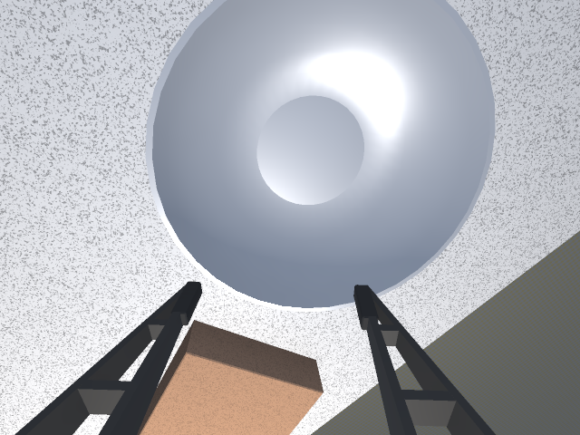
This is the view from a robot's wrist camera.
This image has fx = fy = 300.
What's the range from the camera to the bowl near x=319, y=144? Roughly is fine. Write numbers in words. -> Eight inches.
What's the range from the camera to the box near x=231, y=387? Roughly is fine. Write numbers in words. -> Nine inches.
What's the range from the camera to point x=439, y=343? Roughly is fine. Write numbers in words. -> Sixty inches.
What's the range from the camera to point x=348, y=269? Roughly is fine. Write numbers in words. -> Eight inches.
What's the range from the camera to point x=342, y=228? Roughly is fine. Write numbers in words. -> Nine inches.
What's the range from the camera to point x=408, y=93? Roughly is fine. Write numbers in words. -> Seven inches.
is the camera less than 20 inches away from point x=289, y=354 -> Yes.
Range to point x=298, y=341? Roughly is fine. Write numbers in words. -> Eleven inches.
